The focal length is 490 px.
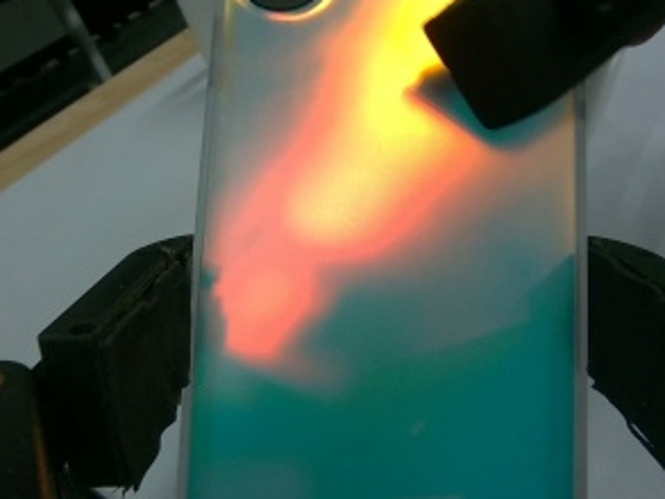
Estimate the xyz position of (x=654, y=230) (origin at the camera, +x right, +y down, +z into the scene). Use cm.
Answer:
(15.8, -0.9, 23.7)

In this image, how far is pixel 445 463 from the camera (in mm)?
81

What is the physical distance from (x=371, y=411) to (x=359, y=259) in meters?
0.026

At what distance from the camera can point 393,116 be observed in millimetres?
87

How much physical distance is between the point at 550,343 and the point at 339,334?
35 mm

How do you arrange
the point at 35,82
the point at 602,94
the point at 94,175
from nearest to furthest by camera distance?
the point at 602,94 → the point at 94,175 → the point at 35,82

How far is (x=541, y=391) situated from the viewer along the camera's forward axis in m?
0.082

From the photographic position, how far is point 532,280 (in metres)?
0.082

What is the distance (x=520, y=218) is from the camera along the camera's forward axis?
83 millimetres

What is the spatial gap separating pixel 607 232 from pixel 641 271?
0.190m

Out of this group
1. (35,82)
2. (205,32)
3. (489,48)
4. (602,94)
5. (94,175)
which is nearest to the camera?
(489,48)

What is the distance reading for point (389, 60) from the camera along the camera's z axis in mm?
89

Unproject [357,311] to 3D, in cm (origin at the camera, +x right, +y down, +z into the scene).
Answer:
(0.4, 1.1, 8.3)

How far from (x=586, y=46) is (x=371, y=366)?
6.6cm

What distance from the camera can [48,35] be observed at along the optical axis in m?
1.540

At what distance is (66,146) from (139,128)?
0.281 ft

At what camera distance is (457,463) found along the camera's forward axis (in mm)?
81

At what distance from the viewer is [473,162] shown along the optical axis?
85mm

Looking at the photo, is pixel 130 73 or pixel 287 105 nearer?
pixel 287 105

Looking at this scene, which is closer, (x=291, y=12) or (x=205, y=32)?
(x=291, y=12)

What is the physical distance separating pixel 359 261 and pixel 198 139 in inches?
12.03

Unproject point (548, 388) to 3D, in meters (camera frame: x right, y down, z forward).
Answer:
(0.036, 0.023, 0.082)

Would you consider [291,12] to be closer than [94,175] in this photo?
Yes
